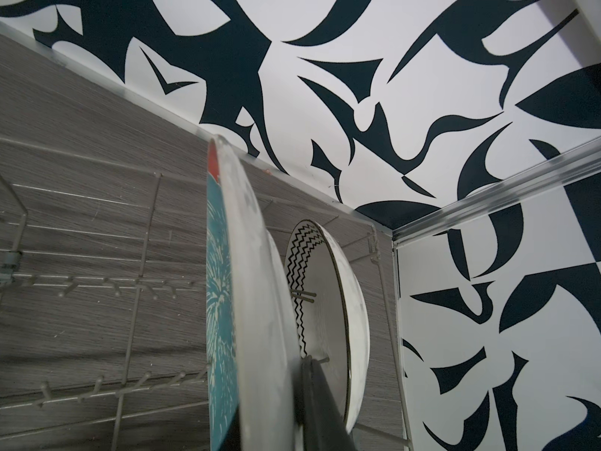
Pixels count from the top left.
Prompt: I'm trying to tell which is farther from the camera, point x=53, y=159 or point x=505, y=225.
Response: point x=505, y=225

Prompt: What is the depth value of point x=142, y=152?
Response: 0.367 m

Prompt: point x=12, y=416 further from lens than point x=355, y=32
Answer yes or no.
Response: no

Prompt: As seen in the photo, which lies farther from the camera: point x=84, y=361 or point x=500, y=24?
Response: point x=500, y=24

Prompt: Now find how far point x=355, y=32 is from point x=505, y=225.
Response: 0.430 m

